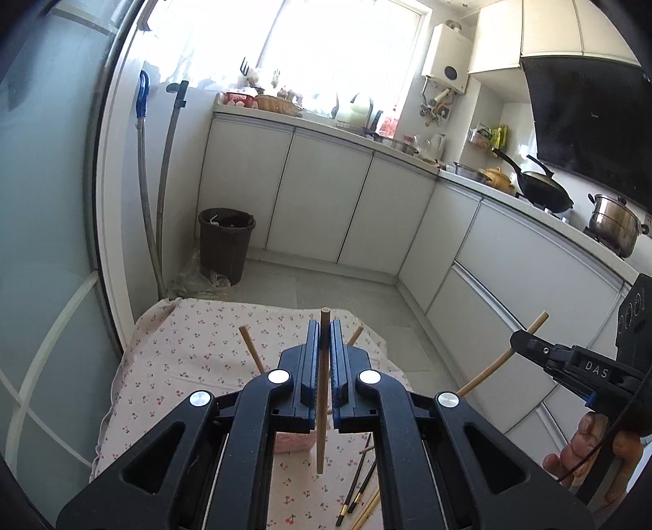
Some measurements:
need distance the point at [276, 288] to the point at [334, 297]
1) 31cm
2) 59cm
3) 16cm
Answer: 1) 31cm
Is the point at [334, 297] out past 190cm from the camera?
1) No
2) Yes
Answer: 1) No
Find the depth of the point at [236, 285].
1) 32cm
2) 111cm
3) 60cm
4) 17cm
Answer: 2) 111cm
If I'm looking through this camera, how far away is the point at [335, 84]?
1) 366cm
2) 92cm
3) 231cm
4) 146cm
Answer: 4) 146cm
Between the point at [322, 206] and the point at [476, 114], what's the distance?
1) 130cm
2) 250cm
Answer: 1) 130cm
